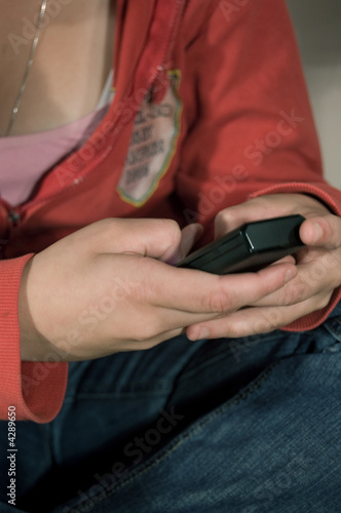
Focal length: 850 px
deeper of the point at (118, 422) and the black mobile phone: The point at (118, 422).
the point at (125, 96) to the black mobile phone @ (249, 246) straight line: 25 cm.
the point at (139, 319) → the point at (118, 422) length: 15 cm.
estimated depth of the point at (125, 96): 70 cm.
the point at (139, 319) distance from viewpoint: 57 cm.
the point at (143, 293) depth: 55 cm.
